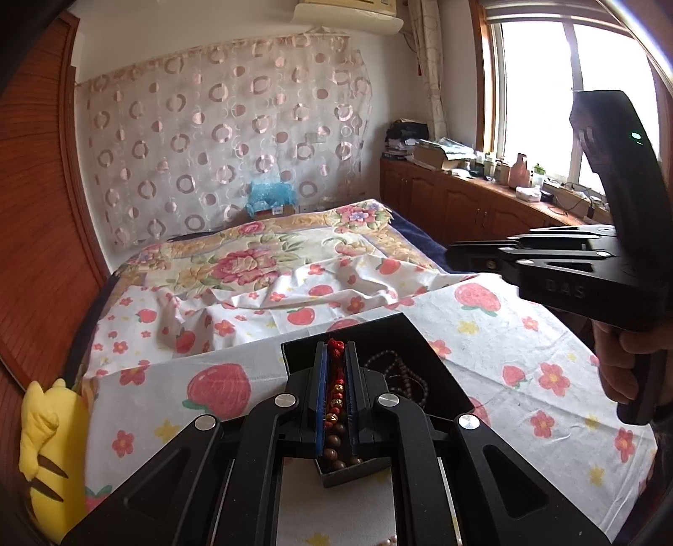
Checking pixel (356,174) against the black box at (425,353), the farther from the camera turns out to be pixel (356,174).
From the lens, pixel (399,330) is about twenty-six centimetres away.
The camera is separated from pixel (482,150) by one hundred fifty centimetres.
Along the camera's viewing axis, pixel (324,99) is one hundred sixty-one centimetres out.
